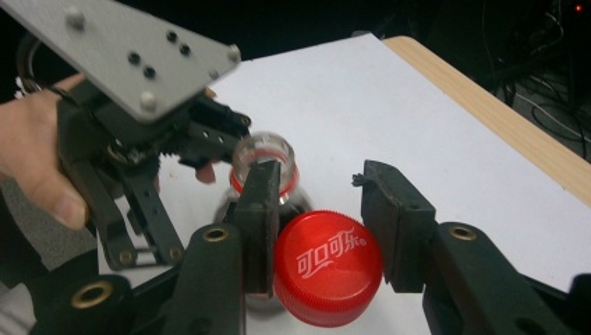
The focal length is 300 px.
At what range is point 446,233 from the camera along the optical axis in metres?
0.07

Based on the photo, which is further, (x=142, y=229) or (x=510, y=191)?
(x=510, y=191)

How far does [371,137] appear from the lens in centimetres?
39.8

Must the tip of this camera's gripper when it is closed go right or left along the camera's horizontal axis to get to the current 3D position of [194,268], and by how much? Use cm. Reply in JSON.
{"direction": "left", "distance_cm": 2.8}

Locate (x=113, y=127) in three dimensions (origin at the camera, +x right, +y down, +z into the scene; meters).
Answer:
(-0.088, -0.019, 0.147)

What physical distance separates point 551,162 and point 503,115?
0.10 m

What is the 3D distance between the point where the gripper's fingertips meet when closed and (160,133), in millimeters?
96

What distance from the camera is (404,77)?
0.49 meters

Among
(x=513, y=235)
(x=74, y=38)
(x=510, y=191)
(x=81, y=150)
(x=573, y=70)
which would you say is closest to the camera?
(x=74, y=38)

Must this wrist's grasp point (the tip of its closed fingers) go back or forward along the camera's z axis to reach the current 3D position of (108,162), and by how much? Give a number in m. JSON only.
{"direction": "forward", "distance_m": 0.044}

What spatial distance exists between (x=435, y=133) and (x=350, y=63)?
19.1 centimetres

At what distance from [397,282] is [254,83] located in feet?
1.42

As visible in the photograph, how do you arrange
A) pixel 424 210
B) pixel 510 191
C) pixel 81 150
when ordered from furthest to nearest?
1. pixel 510 191
2. pixel 81 150
3. pixel 424 210

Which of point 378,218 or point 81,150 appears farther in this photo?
point 81,150

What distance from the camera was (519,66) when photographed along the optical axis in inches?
59.09

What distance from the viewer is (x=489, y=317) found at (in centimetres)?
4.6

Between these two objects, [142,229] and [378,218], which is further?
[142,229]

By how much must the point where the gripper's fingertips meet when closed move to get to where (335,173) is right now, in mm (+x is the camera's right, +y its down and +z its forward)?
(39, 1, 246)

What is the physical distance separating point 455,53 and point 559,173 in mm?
1266

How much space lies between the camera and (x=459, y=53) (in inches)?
56.31

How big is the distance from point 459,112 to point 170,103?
0.43 m

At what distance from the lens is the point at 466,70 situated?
145.3cm

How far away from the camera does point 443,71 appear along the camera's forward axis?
1.743ft

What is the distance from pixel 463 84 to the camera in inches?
20.02

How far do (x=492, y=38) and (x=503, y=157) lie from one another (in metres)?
1.24

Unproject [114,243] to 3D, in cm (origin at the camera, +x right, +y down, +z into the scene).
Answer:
(-8.4, 3.5, 14.0)

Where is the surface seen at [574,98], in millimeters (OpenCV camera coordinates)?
(1241, -304, 1335)
